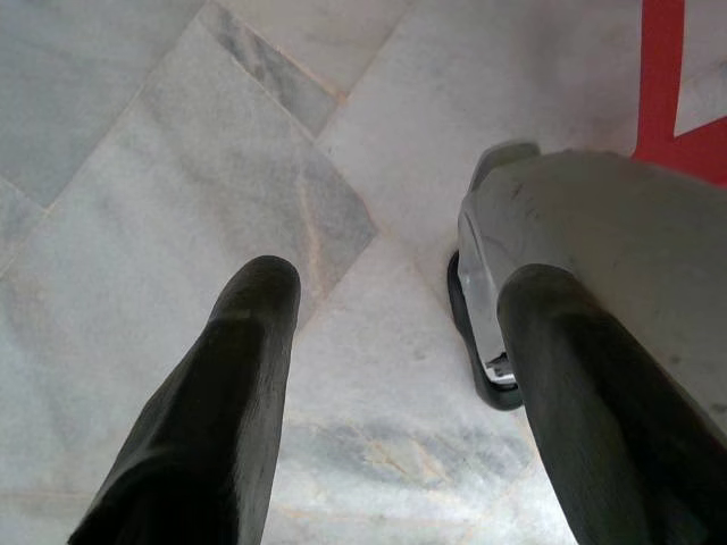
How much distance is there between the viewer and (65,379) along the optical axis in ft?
1.910

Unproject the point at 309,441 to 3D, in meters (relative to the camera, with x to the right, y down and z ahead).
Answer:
(-0.069, 0.209, 0.576)

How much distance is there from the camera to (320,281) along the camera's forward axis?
1.850ft

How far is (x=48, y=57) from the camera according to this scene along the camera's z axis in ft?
1.812

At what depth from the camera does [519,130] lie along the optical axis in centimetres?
54.9

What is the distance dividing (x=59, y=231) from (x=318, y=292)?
0.328 meters

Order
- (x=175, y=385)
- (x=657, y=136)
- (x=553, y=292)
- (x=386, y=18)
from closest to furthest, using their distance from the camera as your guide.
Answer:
1. (x=175, y=385)
2. (x=553, y=292)
3. (x=657, y=136)
4. (x=386, y=18)

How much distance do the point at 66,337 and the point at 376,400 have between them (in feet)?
1.296

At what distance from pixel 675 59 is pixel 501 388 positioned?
0.378 m

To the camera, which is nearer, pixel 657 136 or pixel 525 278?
pixel 525 278

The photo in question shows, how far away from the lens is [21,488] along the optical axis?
1.948 ft

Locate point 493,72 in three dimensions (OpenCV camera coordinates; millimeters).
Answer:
(152, -238, 544)

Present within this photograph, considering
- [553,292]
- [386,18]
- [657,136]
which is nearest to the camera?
[553,292]

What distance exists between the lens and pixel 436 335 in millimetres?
566

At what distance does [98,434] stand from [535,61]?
707mm

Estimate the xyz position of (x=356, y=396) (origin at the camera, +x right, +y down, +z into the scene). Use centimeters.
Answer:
(-1.1, 15.3, 57.2)

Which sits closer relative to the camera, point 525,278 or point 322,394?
point 525,278

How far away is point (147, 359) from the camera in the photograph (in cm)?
57.8

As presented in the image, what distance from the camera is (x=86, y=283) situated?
57.3 centimetres

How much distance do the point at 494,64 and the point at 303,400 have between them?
0.465 m

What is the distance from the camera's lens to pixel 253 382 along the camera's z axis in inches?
2.55

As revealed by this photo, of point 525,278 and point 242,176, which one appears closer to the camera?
point 525,278

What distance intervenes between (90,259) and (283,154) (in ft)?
0.892
